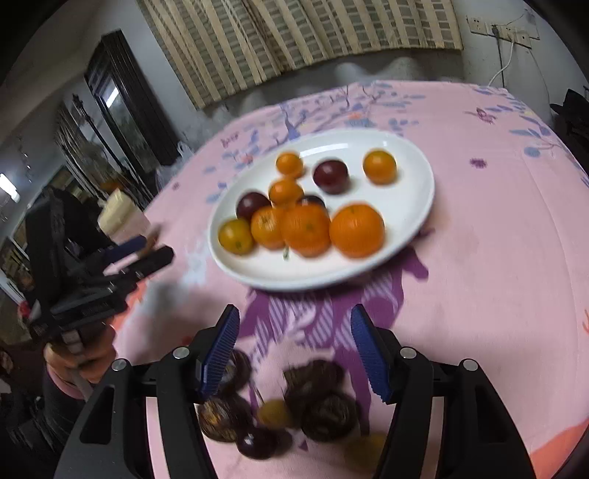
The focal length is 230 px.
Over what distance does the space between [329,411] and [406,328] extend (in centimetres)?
7.8

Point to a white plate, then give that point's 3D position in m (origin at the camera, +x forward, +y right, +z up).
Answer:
[412, 220], at (0.162, 0.092, 0.024)

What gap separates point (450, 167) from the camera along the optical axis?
0.21m

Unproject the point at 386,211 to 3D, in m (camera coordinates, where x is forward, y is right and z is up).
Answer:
(0.206, 0.088, 0.039)

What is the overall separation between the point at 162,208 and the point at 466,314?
561 mm

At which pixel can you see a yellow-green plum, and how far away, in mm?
(235, 235), 215 mm

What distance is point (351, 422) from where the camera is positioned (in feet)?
0.35

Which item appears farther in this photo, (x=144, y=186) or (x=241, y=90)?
(x=144, y=186)

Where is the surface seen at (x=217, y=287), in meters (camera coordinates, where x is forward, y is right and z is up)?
(0.238, -0.086, -0.040)

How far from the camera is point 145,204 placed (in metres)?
1.94

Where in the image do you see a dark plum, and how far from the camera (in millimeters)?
(255, 444), 101 millimeters

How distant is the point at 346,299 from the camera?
0.563 feet

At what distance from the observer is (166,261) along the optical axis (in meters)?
0.17

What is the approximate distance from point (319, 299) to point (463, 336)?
0.12 metres

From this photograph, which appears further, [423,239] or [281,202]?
[281,202]

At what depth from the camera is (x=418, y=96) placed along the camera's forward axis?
1.195 ft

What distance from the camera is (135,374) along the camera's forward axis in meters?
0.06

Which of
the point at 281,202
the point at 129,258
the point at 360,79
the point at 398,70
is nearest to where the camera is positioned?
the point at 281,202

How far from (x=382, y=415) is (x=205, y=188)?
44.7cm

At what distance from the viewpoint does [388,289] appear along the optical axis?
0.539 feet
